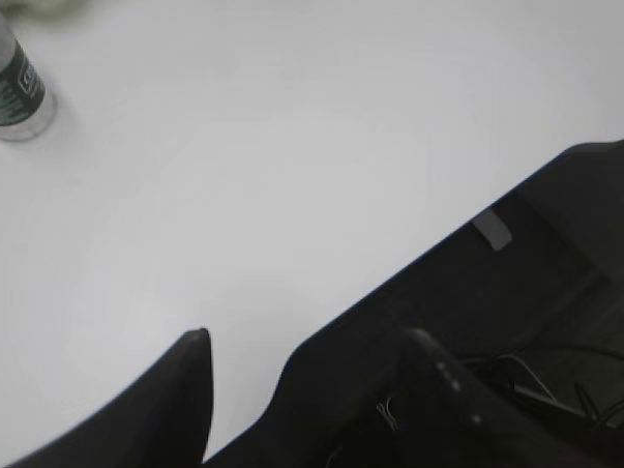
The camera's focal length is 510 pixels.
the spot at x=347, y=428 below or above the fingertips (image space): below
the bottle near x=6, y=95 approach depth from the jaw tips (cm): 28.3
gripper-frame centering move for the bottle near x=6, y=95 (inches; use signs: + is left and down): (8.4, -1.2)
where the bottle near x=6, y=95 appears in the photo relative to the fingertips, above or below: above
